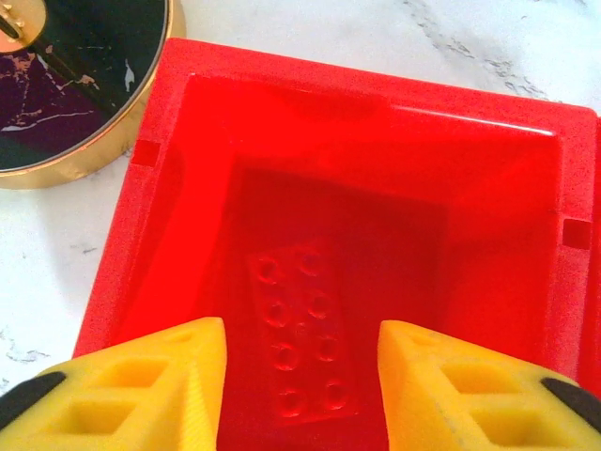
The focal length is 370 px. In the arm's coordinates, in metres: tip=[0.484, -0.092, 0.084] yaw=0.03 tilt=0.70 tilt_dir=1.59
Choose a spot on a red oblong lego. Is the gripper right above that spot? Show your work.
Red oblong lego: pixel (296, 282)
Going straight down, the gripper lands at: (302, 319)
Error right in the image ≈ -0.003 m
Error up in the image ≈ 0.016 m
Image right, in the arm's axes = (cos(yaw), sin(yaw)) = (cos(0.03), sin(0.03)) = (1.000, 0.030)
Image up, in the arm's axes = (-sin(yaw), cos(yaw)) = (-0.030, 1.000)
Move = error right × image right + error up × image up = -0.003 × (1.000, 0.030) + 0.016 × (-0.030, 1.000) = (-0.003, 0.016) m
Target = tip + move = (0.484, -0.092) + (-0.003, 0.016) = (0.481, -0.076) m
Length of the move = √((-0.003)² + 0.016²) = 0.016 m
Lined up (within 0.02 m)? 0.016 < 0.02, so yes
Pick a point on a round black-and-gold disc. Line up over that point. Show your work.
Round black-and-gold disc: pixel (66, 76)
Going straight down, the gripper lands at: (302, 319)
Error right in the image ≈ -0.109 m
Error up in the image ≈ 0.108 m
Image right, in the arm's axes = (cos(yaw), sin(yaw)) = (cos(0.03), sin(0.03)) = (1.000, 0.030)
Image up, in the arm's axes = (-sin(yaw), cos(yaw)) = (-0.030, 1.000)
Move = error right × image right + error up × image up = -0.109 × (1.000, 0.030) + 0.108 × (-0.030, 1.000) = (-0.112, 0.105) m
Target = tip + move = (0.484, -0.092) + (-0.112, 0.105) = (0.372, 0.013) m
Length of the move = √((-0.112)² + 0.105²) = 0.154 m
Lined up before moving (within 0.02 m)? 0.154 ≥ 0.02, so no
